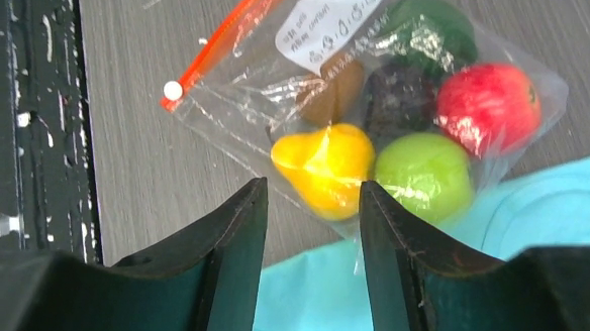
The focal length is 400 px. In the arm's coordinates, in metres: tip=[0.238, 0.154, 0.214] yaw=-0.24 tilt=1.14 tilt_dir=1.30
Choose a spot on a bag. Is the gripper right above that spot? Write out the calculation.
Bag: pixel (341, 78)
Where the gripper would land: (301, 222)
Error right in the image: about 0.030 m
Error up in the image: about 0.110 m
Image right, in the arm's axes = (cos(yaw), sin(yaw)) = (cos(-0.24), sin(-0.24)) = (0.971, -0.238)
Image up, in the arm's axes = (-sin(yaw), cos(yaw)) = (0.238, 0.971)
Move = error right * image right + error up * image up = 0.030 * (0.971, -0.238) + 0.110 * (0.238, 0.971) = (0.055, 0.100) m
Target = tip + move = (0.238, 0.154) + (0.055, 0.100) = (0.293, 0.254) m
Length of the move = sqrt(0.055^2 + 0.100^2) = 0.114 m
Lined up (within 0.02 m)? 0.114 >= 0.02, so no
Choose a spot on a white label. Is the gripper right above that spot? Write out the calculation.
White label: pixel (337, 2)
Where the gripper would land: (301, 222)
Error right in the image: about 0.026 m
Error up in the image: about 0.175 m
Image right, in the arm's axes = (cos(yaw), sin(yaw)) = (cos(-0.24), sin(-0.24)) = (0.971, -0.238)
Image up, in the arm's axes = (-sin(yaw), cos(yaw)) = (0.238, 0.971)
Move = error right * image right + error up * image up = 0.026 * (0.971, -0.238) + 0.175 * (0.238, 0.971) = (0.067, 0.164) m
Target = tip + move = (0.238, 0.154) + (0.067, 0.164) = (0.305, 0.318) m
Length of the move = sqrt(0.067^2 + 0.164^2) = 0.177 m
Lined up (within 0.02 m)? 0.177 >= 0.02, so no
